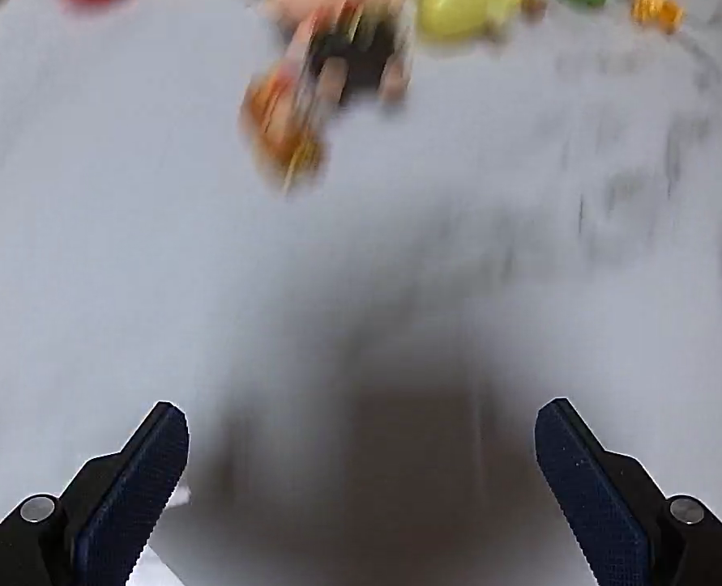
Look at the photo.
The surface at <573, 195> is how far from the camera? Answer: Roughly 220 millimeters.
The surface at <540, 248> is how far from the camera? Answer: Roughly 205 millimeters.
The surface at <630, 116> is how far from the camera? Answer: Roughly 252 millimeters.
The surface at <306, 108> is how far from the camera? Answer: Roughly 187 millimeters.
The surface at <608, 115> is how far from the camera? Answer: Roughly 248 millimeters.
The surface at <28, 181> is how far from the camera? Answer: Roughly 181 millimeters.
